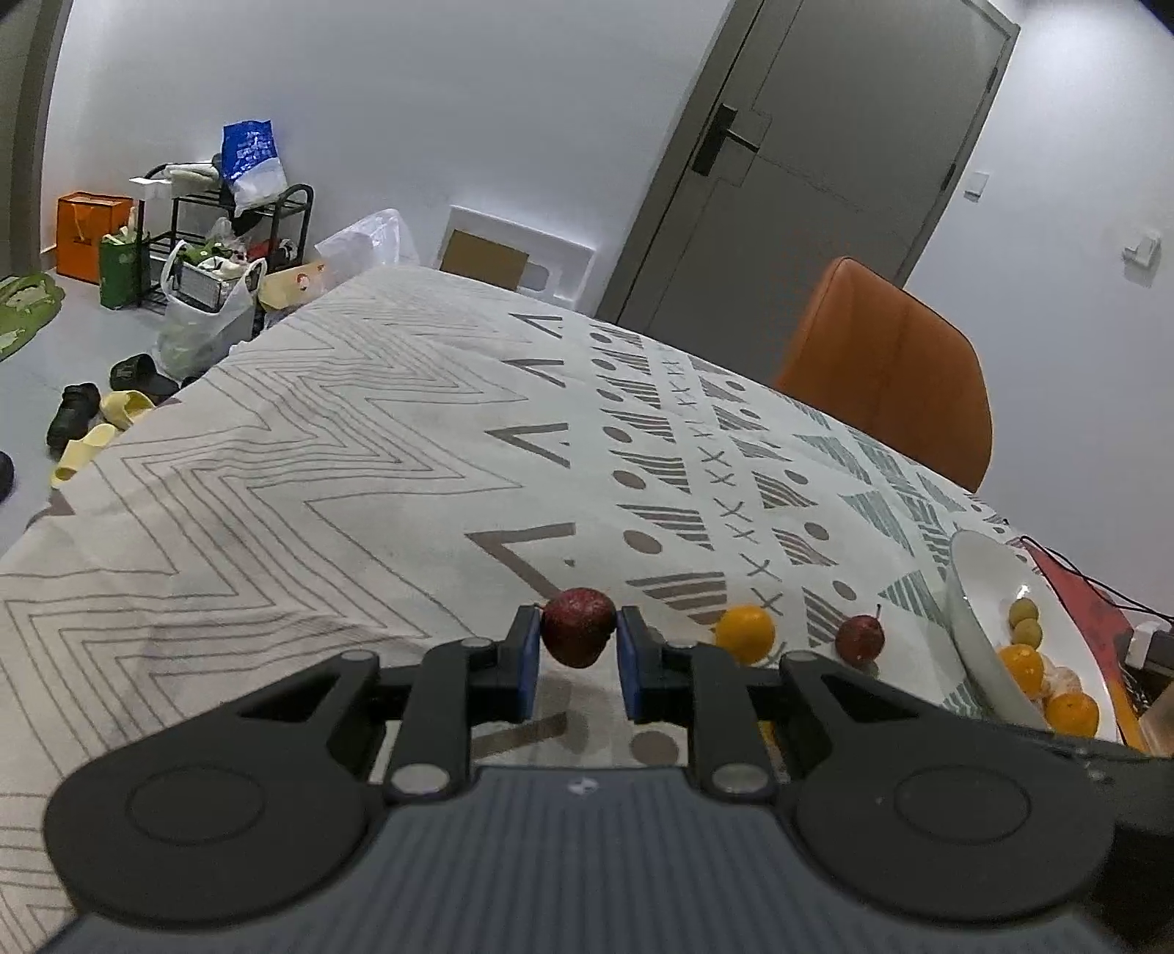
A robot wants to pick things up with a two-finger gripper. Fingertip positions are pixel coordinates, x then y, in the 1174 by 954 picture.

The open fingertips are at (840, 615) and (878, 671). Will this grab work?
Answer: Yes

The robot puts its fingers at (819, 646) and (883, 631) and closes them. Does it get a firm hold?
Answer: Yes

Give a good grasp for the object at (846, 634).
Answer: [[830, 602], [888, 685]]

